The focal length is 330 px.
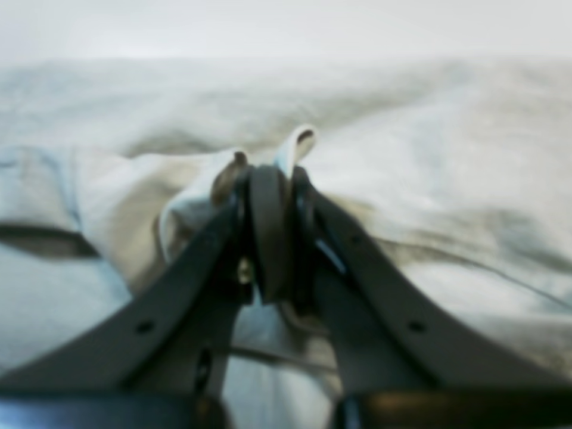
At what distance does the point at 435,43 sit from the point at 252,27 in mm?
87

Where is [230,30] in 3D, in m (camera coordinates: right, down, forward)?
(-0.029, -0.094, 0.166)

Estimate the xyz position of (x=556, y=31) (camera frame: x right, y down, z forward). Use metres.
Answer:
(0.113, -0.076, 0.135)

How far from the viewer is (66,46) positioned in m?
0.186

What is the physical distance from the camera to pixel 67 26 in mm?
189

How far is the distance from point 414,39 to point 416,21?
0.011 m

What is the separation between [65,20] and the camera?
0.191 meters

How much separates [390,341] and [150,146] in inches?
5.21

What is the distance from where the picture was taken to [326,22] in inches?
6.19

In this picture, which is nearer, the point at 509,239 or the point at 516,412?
the point at 516,412

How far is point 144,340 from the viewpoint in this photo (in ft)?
0.178

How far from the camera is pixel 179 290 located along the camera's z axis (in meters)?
0.067

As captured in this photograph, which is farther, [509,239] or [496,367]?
[509,239]

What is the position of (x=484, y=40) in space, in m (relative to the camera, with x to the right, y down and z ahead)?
(0.085, -0.075, 0.140)

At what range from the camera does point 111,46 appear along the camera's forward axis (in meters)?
0.180

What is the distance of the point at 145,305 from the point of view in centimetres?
6.3

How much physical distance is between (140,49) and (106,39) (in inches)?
1.02

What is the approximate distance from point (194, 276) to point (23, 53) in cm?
21.2

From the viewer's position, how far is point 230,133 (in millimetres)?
145
